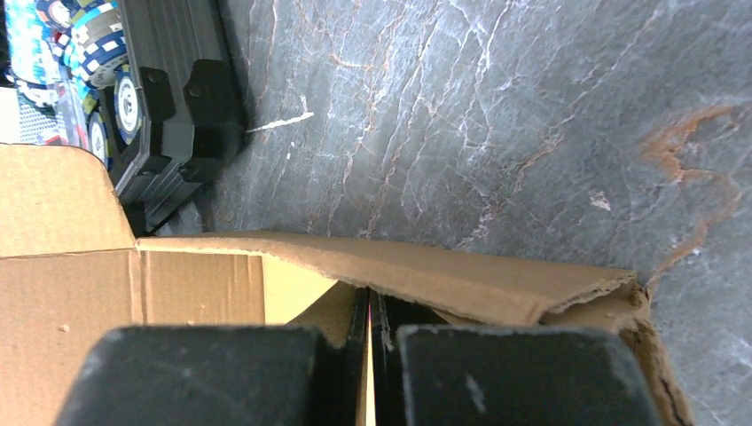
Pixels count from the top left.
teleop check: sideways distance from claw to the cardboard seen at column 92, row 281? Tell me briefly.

Just about 4.5 inches left.

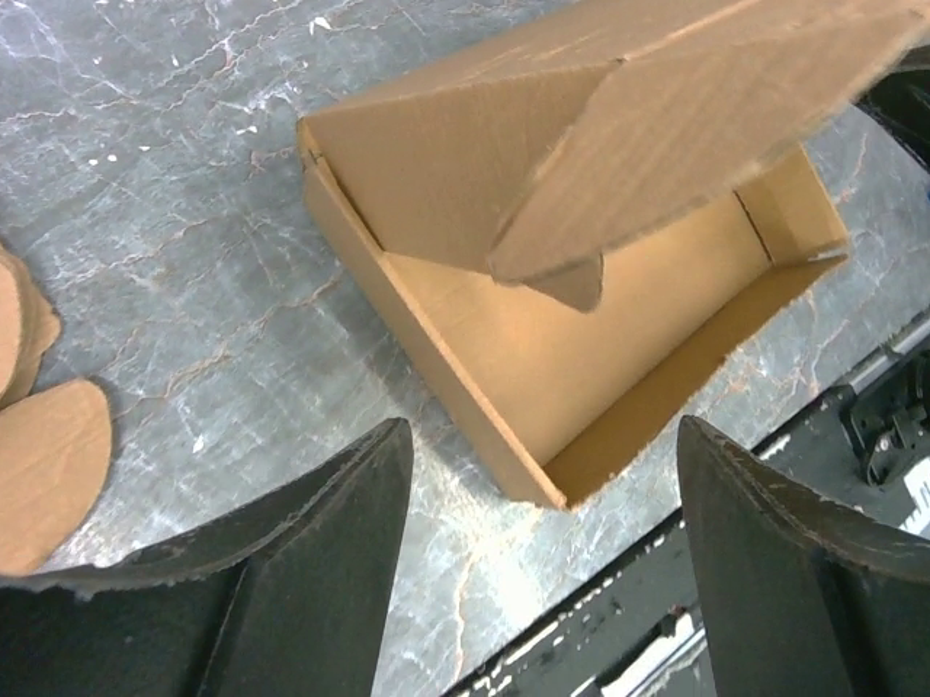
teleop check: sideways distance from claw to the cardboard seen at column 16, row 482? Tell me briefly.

Just about 7.9 inches left.

